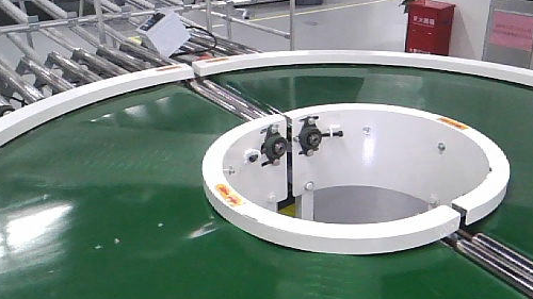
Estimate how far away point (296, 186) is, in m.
1.402
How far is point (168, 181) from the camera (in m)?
1.072
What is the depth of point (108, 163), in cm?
116.9
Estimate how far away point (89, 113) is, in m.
1.461
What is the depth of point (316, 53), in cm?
184.2
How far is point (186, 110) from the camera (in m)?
1.436
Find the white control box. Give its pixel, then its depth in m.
(165, 34), 2.061 m
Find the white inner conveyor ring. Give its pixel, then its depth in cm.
(329, 178), 142.7 cm
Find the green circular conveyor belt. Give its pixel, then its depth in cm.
(82, 231), 93.3 cm
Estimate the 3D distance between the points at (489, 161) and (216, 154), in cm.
57.5
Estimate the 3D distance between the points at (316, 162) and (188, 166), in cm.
38.4
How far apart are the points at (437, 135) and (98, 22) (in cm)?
162.2
